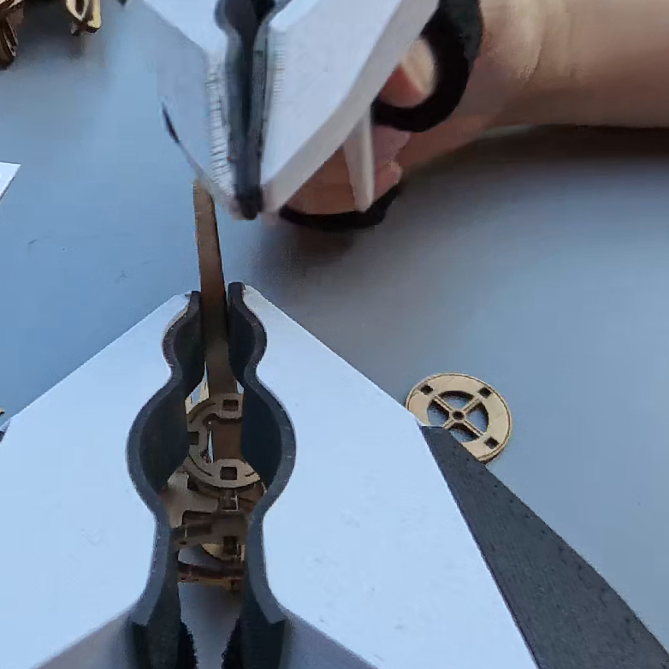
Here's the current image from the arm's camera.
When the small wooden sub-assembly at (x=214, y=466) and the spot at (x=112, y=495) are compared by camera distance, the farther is the small wooden sub-assembly at (x=214, y=466).
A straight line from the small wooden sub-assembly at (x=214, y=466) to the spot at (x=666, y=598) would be twelve centimetres long.
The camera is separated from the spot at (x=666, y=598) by eighteen centimetres.
